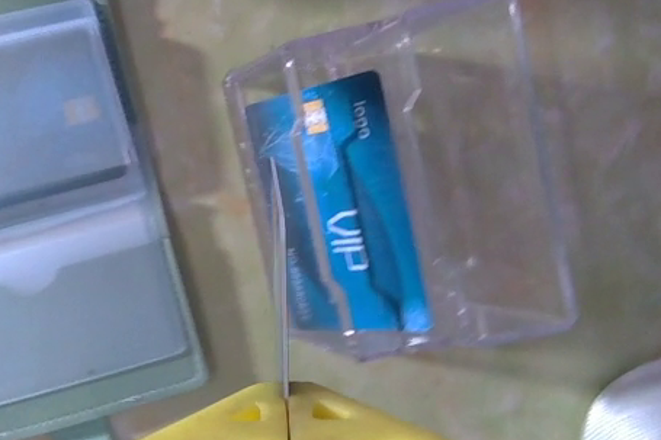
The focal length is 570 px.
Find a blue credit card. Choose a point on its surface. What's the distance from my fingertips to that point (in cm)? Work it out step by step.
Where the fingertips would meet: at (287, 411), depth ≈ 9.3 cm
Blue credit card: at (352, 163), depth ≈ 18.4 cm
Ahead = object depth - fingertip depth = 18.4 - 9.3 = 9.1 cm
Right of the fingertips ≈ 2.3 cm
Down from the fingertips ≈ -4.5 cm
Distance = sqrt(ahead^2 + right^2 + down^2) = sqrt(9.1^2 + 2.3^2 + (-4.5)^2) = 10.4 cm
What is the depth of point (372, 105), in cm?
17.7
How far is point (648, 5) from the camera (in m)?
0.235
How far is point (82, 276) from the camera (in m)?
0.203
